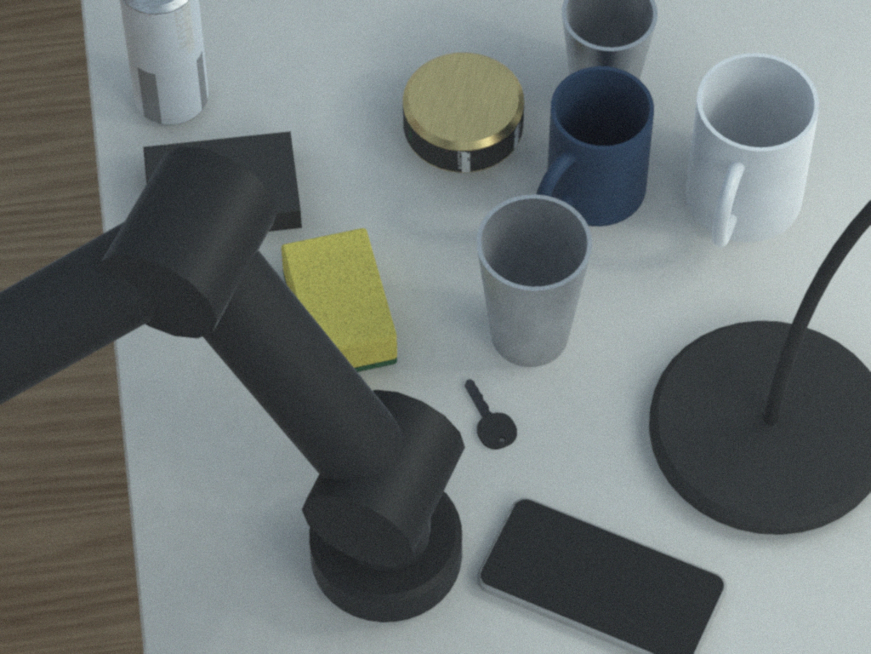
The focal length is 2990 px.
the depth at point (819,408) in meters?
1.97 m, roughly.

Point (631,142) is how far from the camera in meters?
The depth is 1.99 m.

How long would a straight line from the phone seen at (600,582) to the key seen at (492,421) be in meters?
Roughly 0.14 m.

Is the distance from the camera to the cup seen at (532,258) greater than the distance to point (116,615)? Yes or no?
no

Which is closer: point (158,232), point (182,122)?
Point (158,232), it seems.

